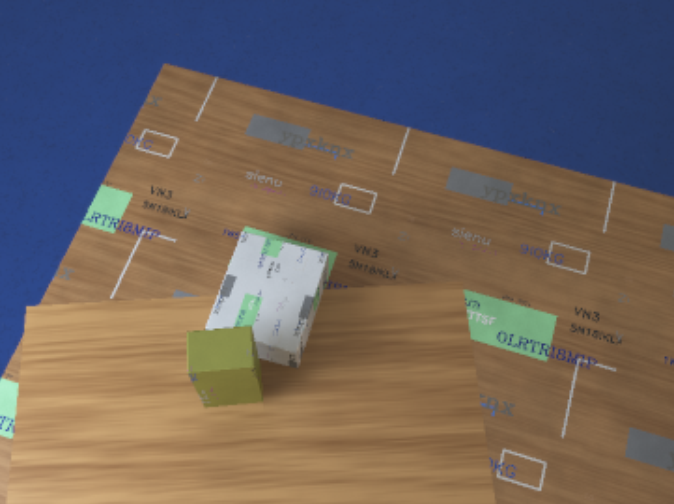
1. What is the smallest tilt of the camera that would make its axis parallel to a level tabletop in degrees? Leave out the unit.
62
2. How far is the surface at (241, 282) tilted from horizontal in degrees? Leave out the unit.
0
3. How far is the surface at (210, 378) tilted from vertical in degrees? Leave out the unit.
2
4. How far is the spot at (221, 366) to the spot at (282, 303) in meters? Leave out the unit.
0.10
